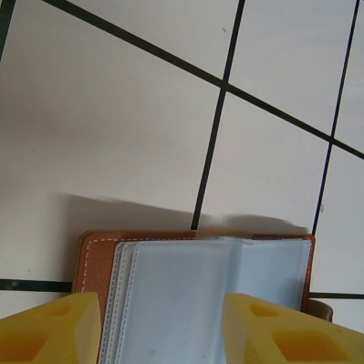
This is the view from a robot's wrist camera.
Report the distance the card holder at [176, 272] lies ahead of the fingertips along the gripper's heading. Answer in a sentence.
Depth-wise, along the approach, the card holder at [176, 272] lies in front of the fingers by 2.2 inches.
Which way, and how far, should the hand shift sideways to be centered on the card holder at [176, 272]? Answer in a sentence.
Compared with the fingertips, the card holder at [176, 272] sits off to the side by 0.3 inches right.
